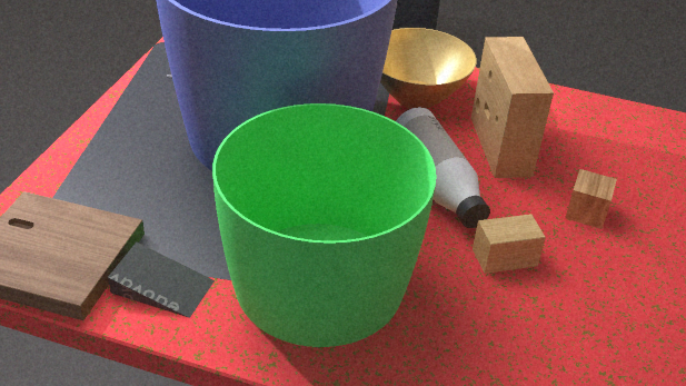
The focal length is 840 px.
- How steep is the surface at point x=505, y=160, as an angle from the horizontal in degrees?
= 90
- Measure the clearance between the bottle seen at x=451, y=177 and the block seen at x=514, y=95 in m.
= 0.038
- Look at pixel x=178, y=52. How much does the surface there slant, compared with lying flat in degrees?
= 85
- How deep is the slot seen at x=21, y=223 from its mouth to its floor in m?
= 0.006
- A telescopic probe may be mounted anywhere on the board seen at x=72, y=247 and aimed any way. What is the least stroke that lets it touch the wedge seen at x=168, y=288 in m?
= 0.006
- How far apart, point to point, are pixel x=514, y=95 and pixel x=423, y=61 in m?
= 0.218
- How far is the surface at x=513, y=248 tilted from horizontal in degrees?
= 90
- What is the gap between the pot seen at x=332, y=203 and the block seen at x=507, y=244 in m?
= 0.069
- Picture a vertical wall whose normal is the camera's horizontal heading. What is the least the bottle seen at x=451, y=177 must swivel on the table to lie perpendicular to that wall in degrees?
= 22
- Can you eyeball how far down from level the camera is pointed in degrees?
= 40
